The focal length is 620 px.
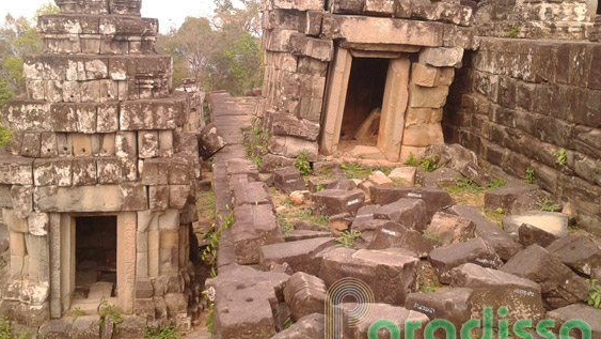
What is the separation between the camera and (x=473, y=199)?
7900 mm

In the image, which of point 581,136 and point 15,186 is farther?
point 15,186

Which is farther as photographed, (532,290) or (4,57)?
(4,57)

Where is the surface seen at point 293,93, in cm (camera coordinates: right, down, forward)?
(-11, -116, 947)

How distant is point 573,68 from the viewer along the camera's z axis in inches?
274

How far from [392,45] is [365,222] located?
4.14 m

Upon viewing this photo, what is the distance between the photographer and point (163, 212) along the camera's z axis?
922cm

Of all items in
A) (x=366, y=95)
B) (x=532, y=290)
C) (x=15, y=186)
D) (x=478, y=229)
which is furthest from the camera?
(x=366, y=95)

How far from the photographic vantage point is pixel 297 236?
19.8 feet

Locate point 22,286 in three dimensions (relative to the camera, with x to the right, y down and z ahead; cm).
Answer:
(-409, 171, 908)

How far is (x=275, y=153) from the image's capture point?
31.2 feet

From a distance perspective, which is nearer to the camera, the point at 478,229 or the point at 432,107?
the point at 478,229

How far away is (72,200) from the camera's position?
8.91 meters

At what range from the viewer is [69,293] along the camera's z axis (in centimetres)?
939

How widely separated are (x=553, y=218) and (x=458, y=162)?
2.66 m

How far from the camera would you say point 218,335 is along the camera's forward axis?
5.37 metres

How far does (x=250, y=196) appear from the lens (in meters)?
7.36

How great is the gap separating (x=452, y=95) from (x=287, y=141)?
3.17m

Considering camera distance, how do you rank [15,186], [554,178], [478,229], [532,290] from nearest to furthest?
[532,290] → [478,229] → [554,178] → [15,186]

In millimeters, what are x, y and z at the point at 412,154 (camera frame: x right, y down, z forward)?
(1781, -237, 9887)

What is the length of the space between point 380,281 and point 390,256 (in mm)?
355

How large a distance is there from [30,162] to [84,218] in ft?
9.87

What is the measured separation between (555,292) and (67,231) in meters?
7.01
